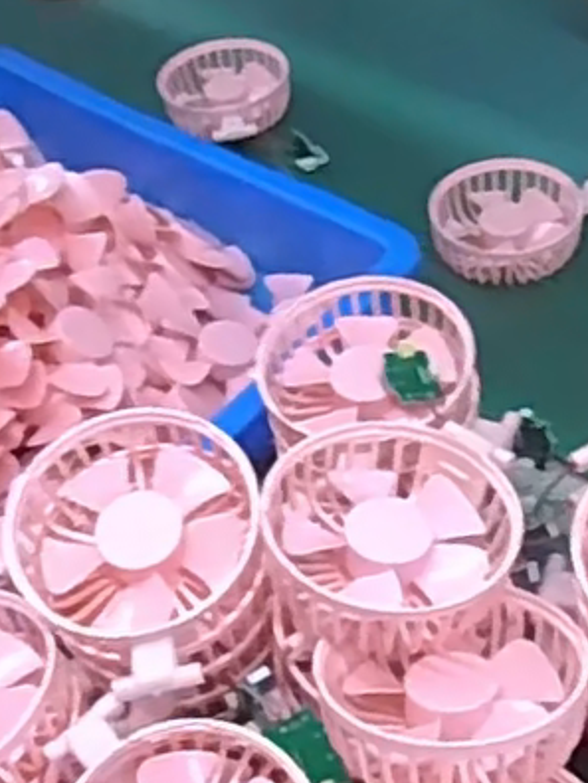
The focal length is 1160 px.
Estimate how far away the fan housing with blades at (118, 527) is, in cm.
42.6
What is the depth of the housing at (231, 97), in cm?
81.9
